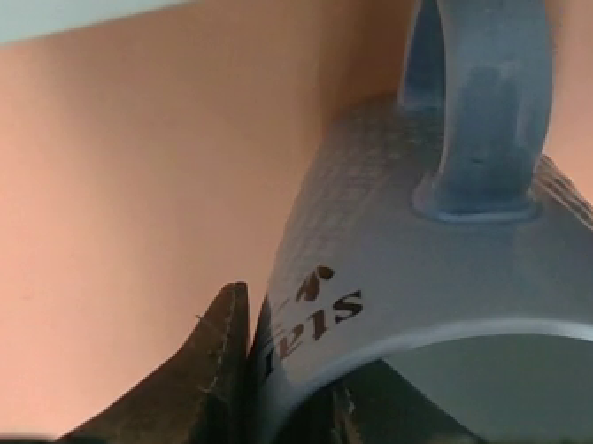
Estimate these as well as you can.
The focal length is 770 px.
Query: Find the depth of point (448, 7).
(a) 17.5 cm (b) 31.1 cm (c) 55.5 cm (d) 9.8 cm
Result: d
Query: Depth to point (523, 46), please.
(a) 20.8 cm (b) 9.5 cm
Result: b
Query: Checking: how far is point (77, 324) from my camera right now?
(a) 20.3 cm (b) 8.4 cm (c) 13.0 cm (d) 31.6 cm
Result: a
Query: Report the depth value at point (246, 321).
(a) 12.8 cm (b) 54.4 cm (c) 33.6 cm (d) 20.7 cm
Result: a
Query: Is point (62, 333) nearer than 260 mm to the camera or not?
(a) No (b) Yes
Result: b
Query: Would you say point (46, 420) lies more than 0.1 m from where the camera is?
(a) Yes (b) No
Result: a
